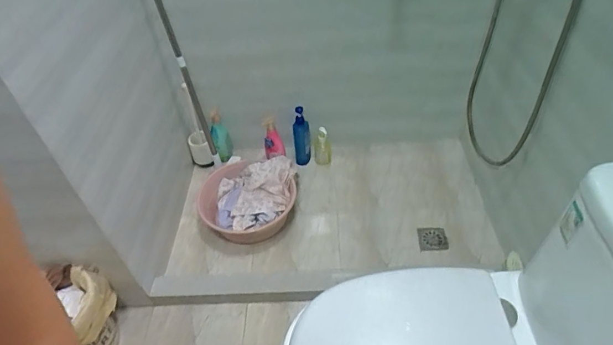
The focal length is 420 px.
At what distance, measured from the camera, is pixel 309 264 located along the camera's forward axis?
4.758 feet

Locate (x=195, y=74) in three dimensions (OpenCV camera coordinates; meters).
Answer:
(-0.494, -0.435, 1.861)

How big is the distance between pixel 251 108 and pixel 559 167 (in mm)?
1174

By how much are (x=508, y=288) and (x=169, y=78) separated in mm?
1267

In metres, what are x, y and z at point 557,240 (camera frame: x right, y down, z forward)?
(0.469, 0.128, 0.785)

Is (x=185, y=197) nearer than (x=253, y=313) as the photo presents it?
No

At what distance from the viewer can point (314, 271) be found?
4.619 ft

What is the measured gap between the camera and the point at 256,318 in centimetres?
129.6

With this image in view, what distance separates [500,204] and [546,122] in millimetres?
407

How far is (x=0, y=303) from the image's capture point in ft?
0.851

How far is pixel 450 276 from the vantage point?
33.49 inches

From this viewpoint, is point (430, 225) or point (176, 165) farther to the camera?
point (176, 165)

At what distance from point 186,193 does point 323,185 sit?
0.570 metres

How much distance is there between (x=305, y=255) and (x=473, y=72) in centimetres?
85.0

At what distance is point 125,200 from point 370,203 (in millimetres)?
887

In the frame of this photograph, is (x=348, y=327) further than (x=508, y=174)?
No

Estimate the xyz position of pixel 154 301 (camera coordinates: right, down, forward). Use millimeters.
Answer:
(-490, 415, 1356)

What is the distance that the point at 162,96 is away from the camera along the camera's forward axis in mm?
1508

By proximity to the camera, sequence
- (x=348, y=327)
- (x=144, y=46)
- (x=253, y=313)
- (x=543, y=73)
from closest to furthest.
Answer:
(x=348, y=327) < (x=543, y=73) < (x=253, y=313) < (x=144, y=46)

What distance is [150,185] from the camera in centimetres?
151.5

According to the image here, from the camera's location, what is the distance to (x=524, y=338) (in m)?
0.832

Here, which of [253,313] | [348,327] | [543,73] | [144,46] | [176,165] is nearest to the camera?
[348,327]

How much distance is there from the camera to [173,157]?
166.2 cm
